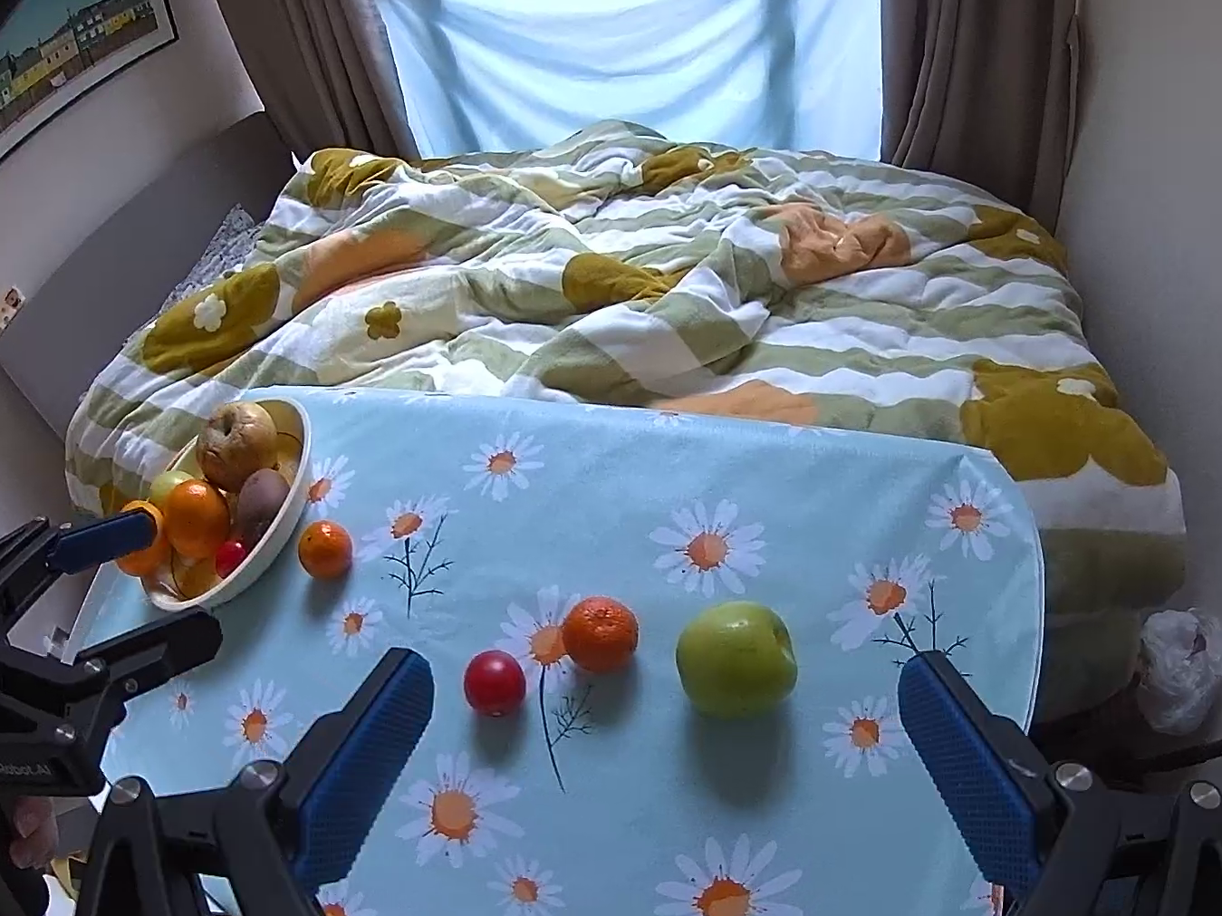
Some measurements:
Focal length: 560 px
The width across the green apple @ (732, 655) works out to 1.9 inches.
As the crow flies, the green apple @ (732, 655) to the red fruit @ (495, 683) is 4.4 inches.
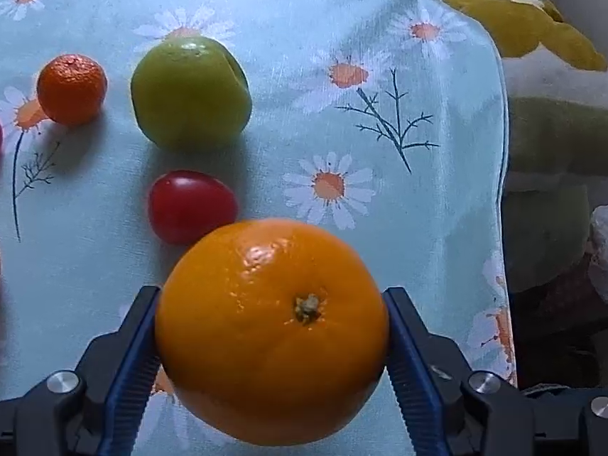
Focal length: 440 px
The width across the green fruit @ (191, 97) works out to 1.9 inches.
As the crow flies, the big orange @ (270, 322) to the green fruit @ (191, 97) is 4.2 inches.
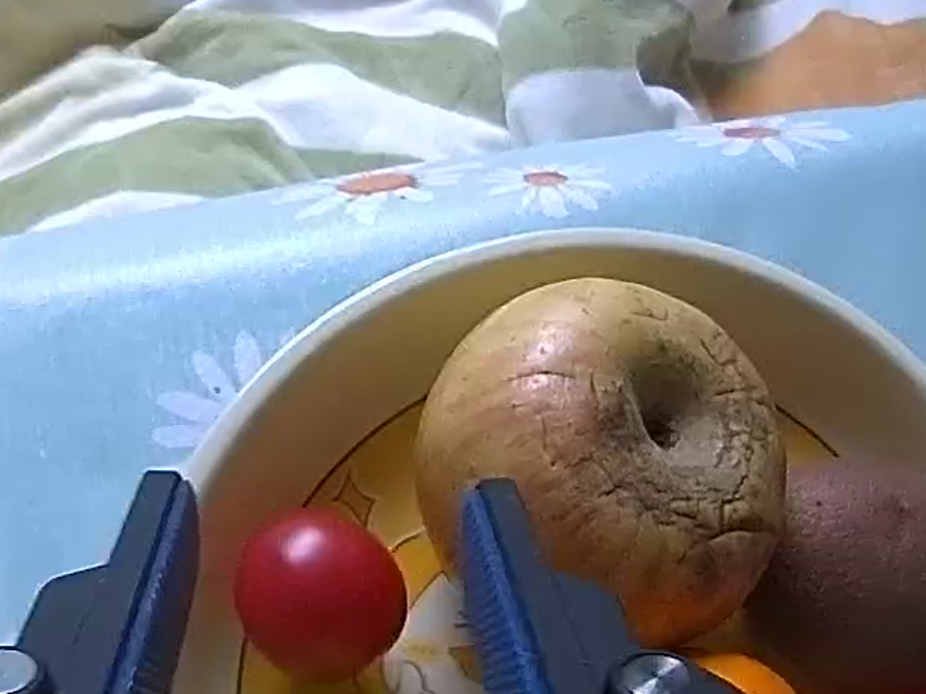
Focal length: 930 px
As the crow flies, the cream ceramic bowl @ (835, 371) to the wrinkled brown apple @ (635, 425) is 3.4 inches.
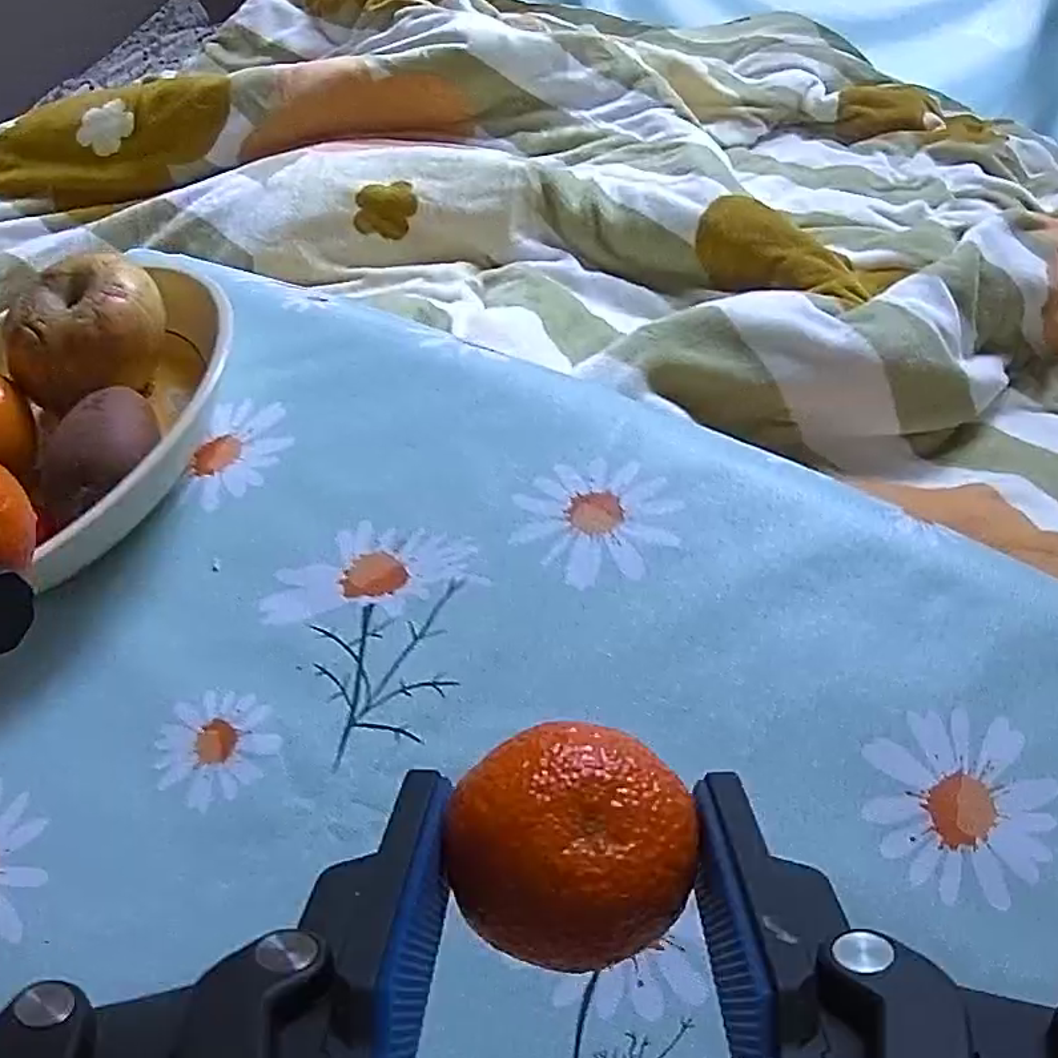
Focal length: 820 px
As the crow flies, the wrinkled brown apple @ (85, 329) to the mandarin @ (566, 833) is 11.1 inches.
